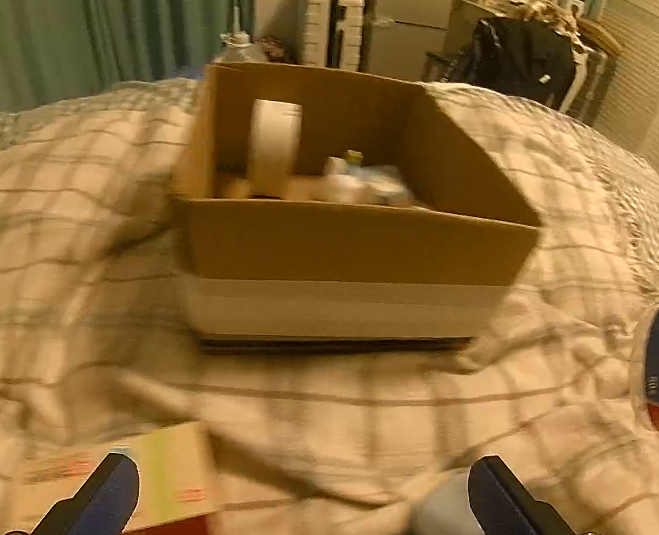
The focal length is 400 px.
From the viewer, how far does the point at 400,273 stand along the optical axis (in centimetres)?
19.1

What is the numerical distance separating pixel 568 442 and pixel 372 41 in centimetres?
198.7

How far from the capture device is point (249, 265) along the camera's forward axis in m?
0.176

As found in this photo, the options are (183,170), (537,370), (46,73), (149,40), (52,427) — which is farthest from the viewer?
(149,40)

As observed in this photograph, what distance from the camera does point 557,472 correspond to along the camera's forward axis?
183 mm

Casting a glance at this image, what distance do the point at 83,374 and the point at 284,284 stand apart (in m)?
0.134

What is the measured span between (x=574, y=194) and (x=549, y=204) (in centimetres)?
5.6

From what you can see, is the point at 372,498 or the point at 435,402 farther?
the point at 435,402

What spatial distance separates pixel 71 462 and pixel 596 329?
15.59 inches

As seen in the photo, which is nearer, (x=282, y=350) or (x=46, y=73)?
(x=282, y=350)

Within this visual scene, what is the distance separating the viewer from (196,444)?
0.154 m

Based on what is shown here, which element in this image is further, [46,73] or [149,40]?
[149,40]

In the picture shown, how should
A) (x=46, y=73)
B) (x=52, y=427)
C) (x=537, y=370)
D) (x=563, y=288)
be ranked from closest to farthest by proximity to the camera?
(x=52, y=427), (x=537, y=370), (x=563, y=288), (x=46, y=73)

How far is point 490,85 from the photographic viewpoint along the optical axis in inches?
51.00

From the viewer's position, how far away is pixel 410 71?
1.908m

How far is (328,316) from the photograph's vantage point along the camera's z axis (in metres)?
0.207

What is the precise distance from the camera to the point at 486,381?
0.242 m

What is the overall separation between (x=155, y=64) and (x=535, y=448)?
247.6 centimetres

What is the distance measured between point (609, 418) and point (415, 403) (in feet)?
0.446

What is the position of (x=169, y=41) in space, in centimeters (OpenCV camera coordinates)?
(-85.6, -133.9, 189.8)

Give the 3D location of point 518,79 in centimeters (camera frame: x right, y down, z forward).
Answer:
(66.6, -69.7, 120.2)

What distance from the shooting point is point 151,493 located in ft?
0.432

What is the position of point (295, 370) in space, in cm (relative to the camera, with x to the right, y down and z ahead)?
(-1.9, 5.7, 21.5)
